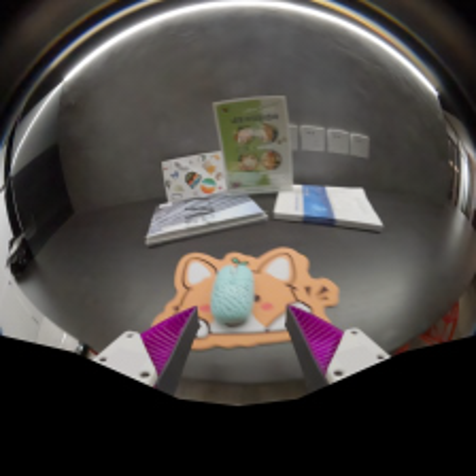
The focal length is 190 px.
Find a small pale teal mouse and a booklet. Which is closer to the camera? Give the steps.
Small pale teal mouse: at (234, 287), depth: about 24.1 cm
Booklet: at (253, 132), depth: about 48.1 cm
Comparison: 24.1 < 48.1
Closer to the camera: small pale teal mouse
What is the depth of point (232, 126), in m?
0.474
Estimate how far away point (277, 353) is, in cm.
19.3
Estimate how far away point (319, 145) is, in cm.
54.5
